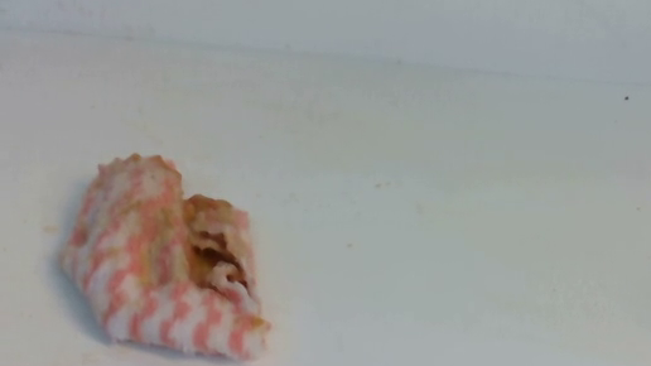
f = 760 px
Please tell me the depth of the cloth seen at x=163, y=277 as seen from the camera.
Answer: 13 inches
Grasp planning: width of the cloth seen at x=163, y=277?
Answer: 4 inches
